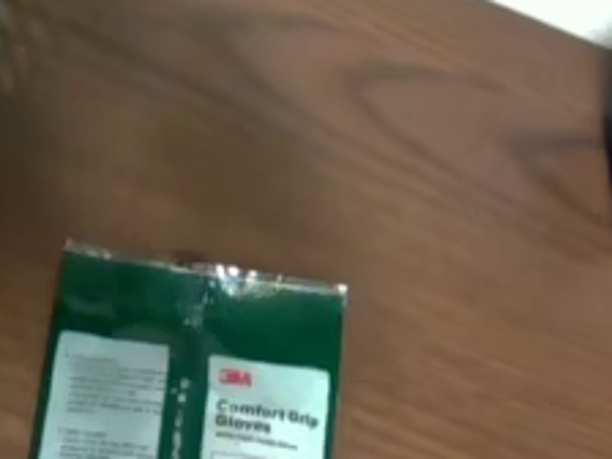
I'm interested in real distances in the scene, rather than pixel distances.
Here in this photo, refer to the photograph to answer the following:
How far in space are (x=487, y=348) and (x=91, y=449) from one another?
0.216 m

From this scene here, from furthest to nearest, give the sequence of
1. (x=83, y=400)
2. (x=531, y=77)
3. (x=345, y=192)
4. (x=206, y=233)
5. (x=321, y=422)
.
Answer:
(x=531, y=77) > (x=345, y=192) > (x=206, y=233) > (x=321, y=422) > (x=83, y=400)

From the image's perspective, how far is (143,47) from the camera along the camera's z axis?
49.0 cm

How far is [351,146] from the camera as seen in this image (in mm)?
505

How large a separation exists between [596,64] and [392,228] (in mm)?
205

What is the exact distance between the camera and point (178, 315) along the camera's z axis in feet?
1.399

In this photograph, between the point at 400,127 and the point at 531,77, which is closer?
the point at 400,127

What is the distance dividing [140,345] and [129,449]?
0.164 ft

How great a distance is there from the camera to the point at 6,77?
0.457m

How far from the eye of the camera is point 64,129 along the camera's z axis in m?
0.455

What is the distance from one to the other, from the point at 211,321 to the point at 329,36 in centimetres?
19.6

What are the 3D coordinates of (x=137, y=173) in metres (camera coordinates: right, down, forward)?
(-0.086, -0.028, 0.457)

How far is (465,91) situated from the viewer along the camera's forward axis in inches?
21.55

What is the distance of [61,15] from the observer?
483mm

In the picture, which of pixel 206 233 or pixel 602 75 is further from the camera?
pixel 602 75

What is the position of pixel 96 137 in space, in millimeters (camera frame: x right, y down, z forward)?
(-108, -47, 458)

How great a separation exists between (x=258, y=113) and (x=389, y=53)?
3.86 inches

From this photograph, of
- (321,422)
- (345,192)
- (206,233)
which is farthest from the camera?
(345,192)

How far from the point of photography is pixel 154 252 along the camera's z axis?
1.450 ft

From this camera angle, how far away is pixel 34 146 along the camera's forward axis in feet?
1.464

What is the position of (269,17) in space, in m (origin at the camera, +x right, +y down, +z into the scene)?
(-0.022, -0.122, 0.523)

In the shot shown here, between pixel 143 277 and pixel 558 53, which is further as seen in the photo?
pixel 558 53

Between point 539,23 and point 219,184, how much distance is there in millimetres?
257
